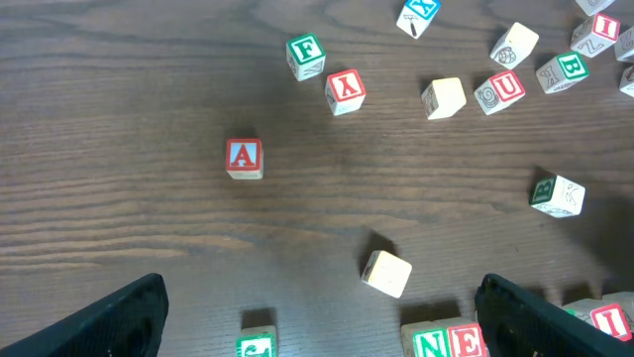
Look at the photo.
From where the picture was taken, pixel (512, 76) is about 0.330 meters away.
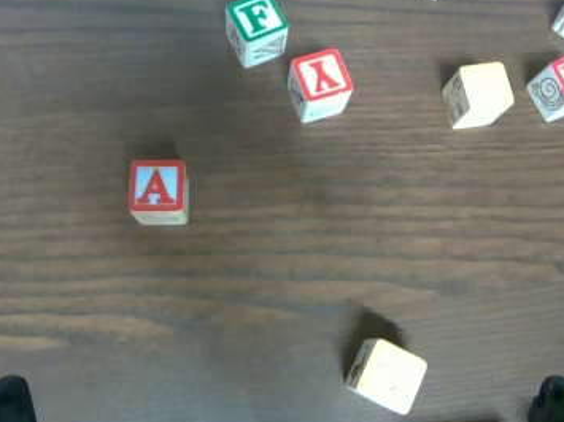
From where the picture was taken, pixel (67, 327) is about 0.290 meters away.
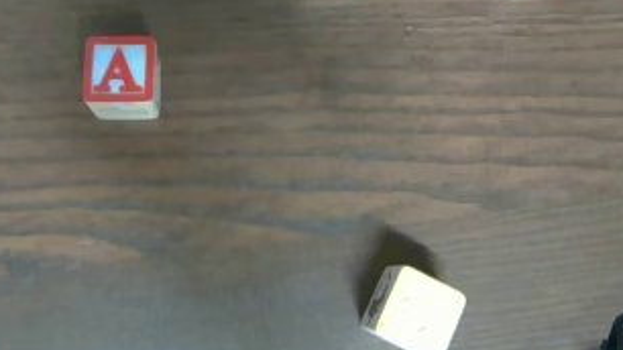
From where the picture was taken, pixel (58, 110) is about 0.303 meters away.
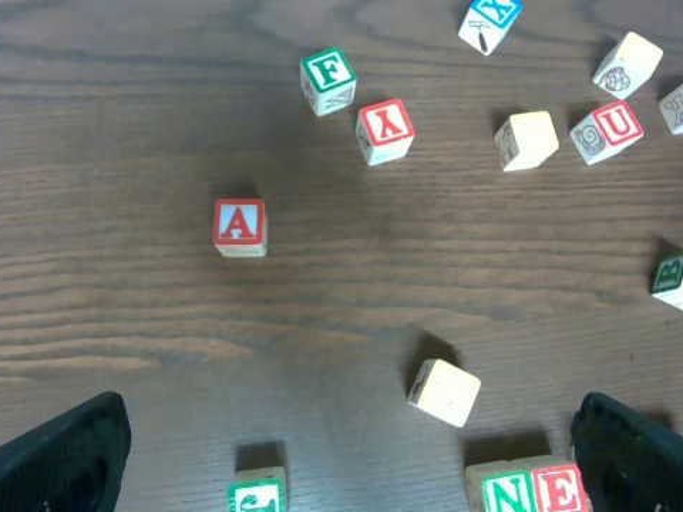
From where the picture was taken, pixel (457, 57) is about 0.364 meters away.
